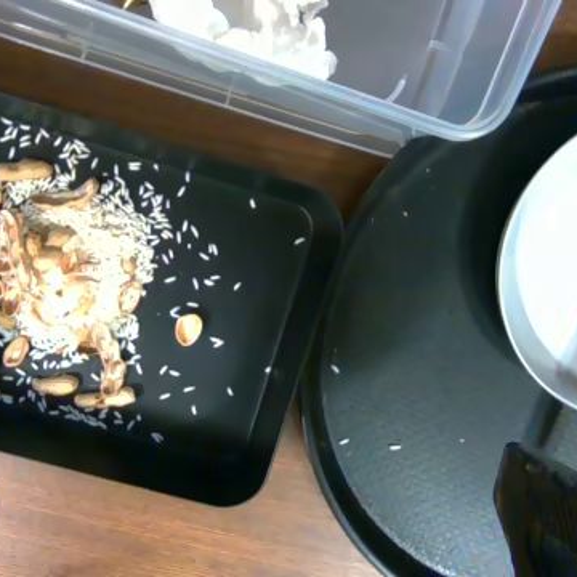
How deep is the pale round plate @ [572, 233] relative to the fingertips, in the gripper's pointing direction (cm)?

The gripper's remaining advance to be level with the pale round plate @ [572, 233] is 22.9 cm.

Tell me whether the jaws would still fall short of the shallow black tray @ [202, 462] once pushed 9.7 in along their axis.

no

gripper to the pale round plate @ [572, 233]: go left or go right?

With respect to the fingers, the pale round plate @ [572, 233] is located on the right.

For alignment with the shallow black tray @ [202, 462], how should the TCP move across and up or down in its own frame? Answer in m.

The alignment correction needed for the shallow black tray @ [202, 462] in the gripper frame is 0.029 m left and 0.173 m down.

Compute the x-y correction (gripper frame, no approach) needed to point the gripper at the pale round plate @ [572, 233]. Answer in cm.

To line the gripper up with the pale round plate @ [572, 233] in its own frame, it should move 19.9 cm right and 3.6 cm down.

